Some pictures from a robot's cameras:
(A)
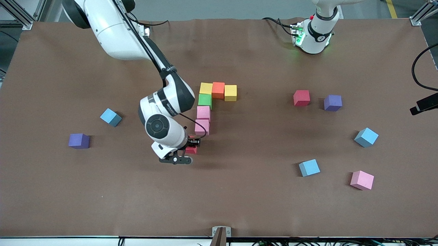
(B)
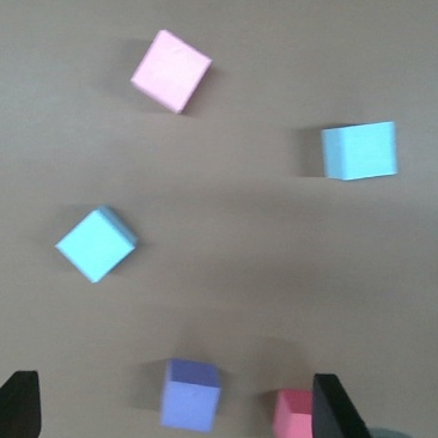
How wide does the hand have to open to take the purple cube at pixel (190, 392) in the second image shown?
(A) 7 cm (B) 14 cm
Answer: (A)
